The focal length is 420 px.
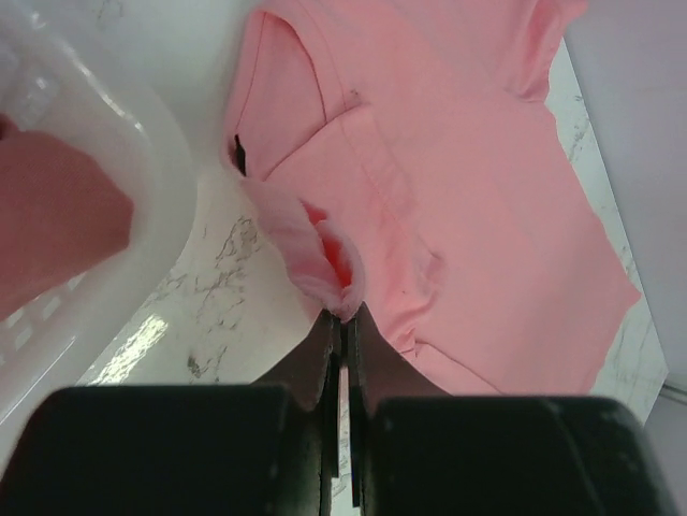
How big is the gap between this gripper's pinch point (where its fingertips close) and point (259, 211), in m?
0.112

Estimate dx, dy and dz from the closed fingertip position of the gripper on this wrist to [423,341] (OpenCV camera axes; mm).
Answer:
(63, 49, 199)

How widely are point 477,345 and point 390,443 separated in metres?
0.386

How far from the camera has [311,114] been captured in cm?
25.5

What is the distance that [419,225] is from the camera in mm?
325

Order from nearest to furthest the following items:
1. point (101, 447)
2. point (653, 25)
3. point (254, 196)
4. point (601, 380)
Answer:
point (101, 447) < point (254, 196) < point (653, 25) < point (601, 380)

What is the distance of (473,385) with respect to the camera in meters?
0.402

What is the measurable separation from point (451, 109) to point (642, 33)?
19.3 cm

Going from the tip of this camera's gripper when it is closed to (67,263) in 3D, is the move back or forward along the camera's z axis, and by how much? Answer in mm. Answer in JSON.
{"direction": "back", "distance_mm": 36}

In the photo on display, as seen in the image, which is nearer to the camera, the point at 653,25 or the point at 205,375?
the point at 205,375

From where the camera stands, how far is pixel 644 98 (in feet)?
1.313

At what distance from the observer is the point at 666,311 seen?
65.2cm

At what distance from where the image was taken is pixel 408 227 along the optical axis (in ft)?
1.039

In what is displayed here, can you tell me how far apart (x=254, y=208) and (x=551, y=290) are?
349mm

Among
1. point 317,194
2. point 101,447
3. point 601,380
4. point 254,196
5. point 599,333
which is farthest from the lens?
point 601,380

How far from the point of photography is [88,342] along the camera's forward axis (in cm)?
11.5

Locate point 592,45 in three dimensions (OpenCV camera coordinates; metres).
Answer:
(0.227, -0.200, 0.389)

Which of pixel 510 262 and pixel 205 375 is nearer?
pixel 205 375

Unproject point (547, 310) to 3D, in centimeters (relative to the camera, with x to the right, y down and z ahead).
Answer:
(21.6, 5.5, 45.6)

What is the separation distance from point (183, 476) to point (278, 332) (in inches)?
9.72

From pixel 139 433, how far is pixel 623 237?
0.652 meters

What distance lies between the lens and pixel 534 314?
17.42 inches

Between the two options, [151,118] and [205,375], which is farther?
[205,375]

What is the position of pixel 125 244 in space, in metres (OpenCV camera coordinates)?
(-0.063, -0.004, 0.118)

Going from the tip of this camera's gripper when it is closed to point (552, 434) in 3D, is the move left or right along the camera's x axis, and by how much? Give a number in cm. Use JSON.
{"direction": "right", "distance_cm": 1.7}

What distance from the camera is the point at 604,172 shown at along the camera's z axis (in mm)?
494

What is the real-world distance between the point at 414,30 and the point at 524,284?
26.2cm
